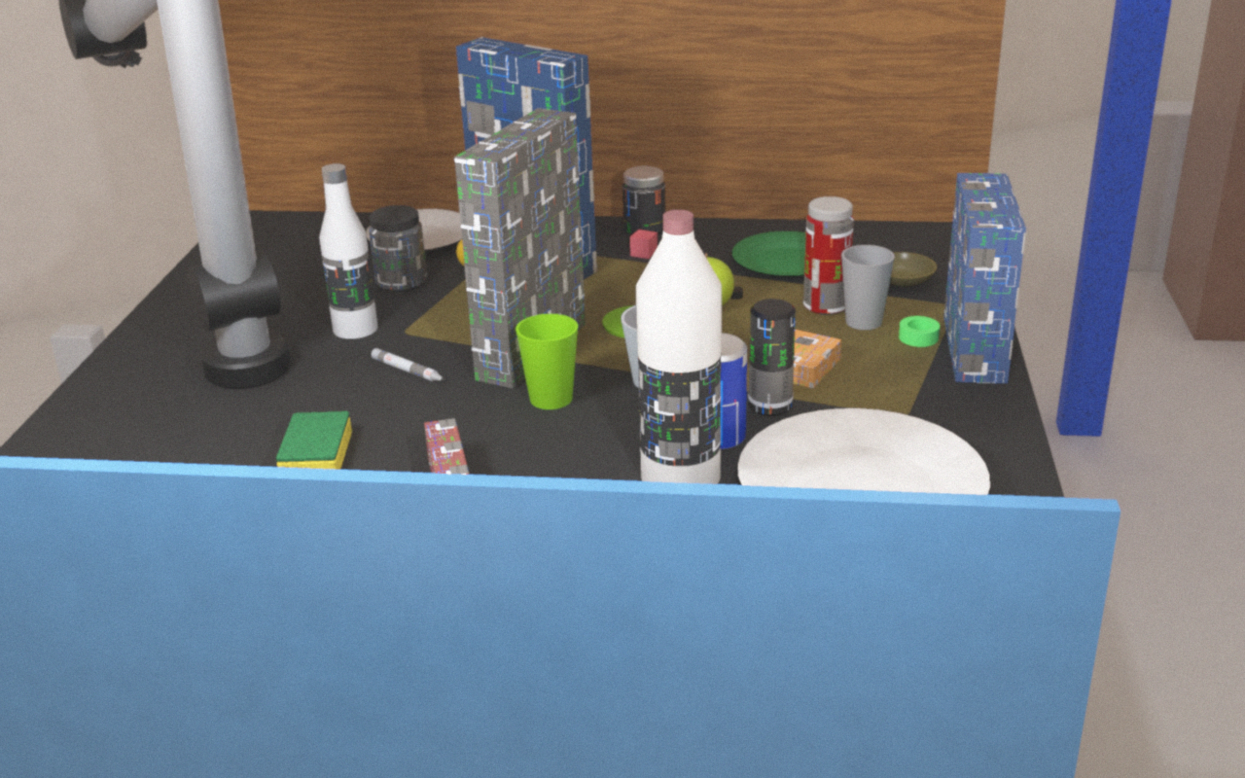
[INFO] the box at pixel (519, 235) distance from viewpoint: 1.68m.
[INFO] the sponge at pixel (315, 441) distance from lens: 1.58m.
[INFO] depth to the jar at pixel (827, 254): 1.84m.
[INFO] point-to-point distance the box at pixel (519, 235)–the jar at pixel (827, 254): 0.43m.
